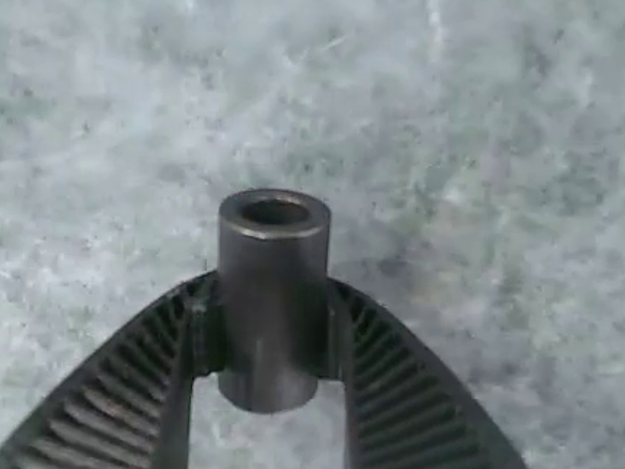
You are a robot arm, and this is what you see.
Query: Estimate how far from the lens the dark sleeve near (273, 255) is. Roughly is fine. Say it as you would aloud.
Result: ten centimetres
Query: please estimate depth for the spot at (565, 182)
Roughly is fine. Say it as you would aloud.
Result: fourteen centimetres
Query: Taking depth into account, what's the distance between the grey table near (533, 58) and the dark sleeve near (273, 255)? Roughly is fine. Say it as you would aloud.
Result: seven centimetres
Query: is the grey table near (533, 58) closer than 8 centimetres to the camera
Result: nope
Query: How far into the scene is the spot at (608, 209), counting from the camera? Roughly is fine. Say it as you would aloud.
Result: fourteen centimetres
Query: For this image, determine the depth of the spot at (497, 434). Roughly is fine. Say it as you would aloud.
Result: nine centimetres
